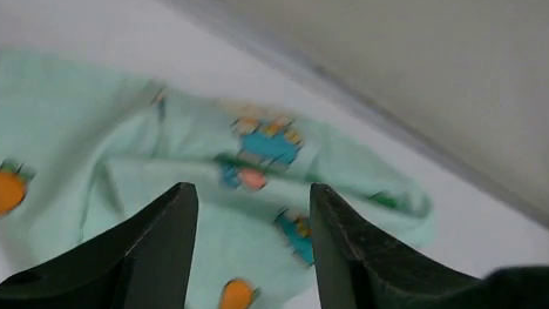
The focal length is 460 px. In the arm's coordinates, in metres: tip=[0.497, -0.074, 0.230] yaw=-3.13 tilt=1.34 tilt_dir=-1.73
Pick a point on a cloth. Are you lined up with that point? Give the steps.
Cloth: at (86, 143)
Spot straight below the gripper: (66, 266)
Gap right in the image ≈ 0.000 m
Gap up in the image ≈ 0.091 m
Image right, in the arm's axes = (cos(yaw), sin(yaw)) = (cos(-3.13), sin(-3.13)) = (-1.000, -0.012)
Image up, in the arm's axes = (-sin(yaw), cos(yaw)) = (0.012, -1.000)
Move = gap right × image right + gap up × image up = 0.000 × (-1.000, -0.012) + 0.091 × (0.012, -1.000) = (0.001, -0.091) m
Target = tip + move = (0.497, -0.074) + (0.001, -0.091) = (0.498, -0.165) m
Distance to move = √(0.001² + (-0.091)²) = 0.091 m
Lined up (within 0.02 m)? 0.091 ≥ 0.02, so no
